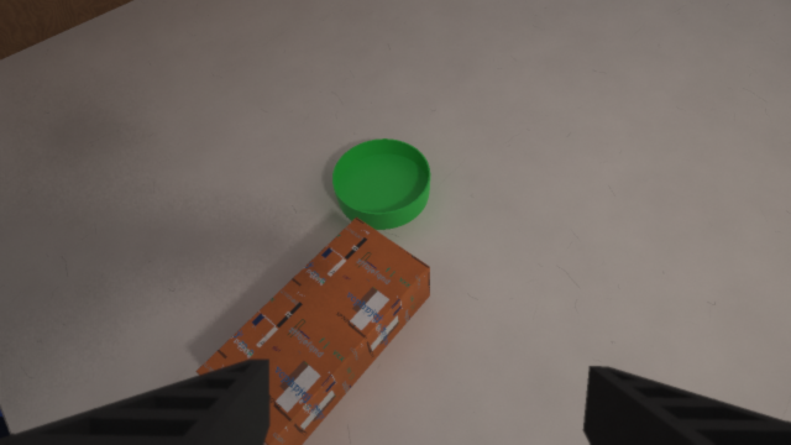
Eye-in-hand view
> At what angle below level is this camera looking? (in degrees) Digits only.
55
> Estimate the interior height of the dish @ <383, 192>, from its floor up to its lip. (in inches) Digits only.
0.7
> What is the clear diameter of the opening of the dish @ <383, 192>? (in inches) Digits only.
3.3
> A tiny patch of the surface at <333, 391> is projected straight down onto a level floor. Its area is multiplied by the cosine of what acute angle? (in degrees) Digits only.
90
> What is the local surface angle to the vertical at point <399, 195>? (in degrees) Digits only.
90
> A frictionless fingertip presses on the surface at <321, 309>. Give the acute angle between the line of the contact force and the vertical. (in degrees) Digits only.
0
